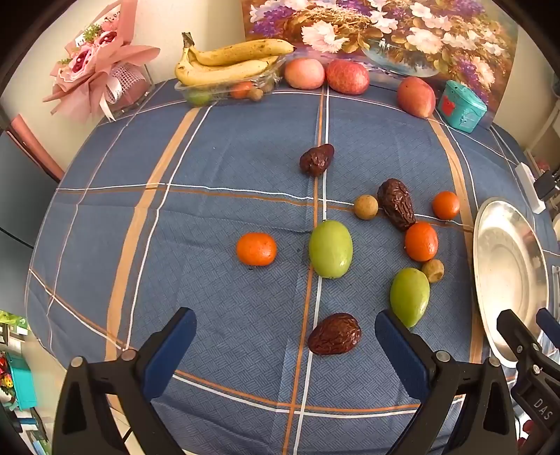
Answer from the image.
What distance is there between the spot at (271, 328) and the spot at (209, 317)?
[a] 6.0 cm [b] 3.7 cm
[a] 6.0 cm
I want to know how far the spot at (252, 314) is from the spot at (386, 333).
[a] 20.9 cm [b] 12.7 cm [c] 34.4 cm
[b] 12.7 cm
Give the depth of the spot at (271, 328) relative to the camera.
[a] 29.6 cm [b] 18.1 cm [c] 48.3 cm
[b] 18.1 cm
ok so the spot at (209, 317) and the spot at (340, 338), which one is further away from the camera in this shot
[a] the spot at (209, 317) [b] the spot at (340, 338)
[a] the spot at (209, 317)
